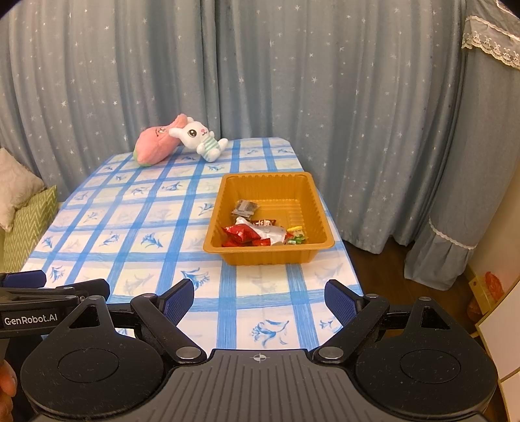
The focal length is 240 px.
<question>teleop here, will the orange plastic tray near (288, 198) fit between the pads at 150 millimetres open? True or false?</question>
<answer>False.</answer>
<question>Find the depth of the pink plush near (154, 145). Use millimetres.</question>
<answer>Roughly 731 millimetres.</answer>
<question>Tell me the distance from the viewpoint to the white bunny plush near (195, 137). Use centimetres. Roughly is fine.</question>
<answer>Roughly 72 centimetres.</answer>
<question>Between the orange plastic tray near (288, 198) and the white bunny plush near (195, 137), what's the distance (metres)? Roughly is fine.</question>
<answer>Roughly 0.37 metres.</answer>
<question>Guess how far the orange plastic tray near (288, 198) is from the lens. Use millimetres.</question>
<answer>Roughly 593 millimetres.</answer>
